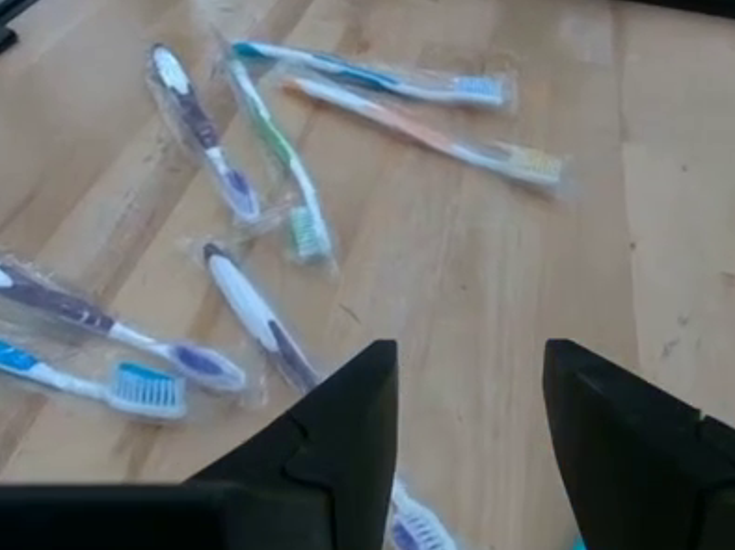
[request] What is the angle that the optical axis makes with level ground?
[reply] 50°
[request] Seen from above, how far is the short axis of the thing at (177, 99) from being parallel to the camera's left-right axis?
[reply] 30°
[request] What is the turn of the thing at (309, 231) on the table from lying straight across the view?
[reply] 71°
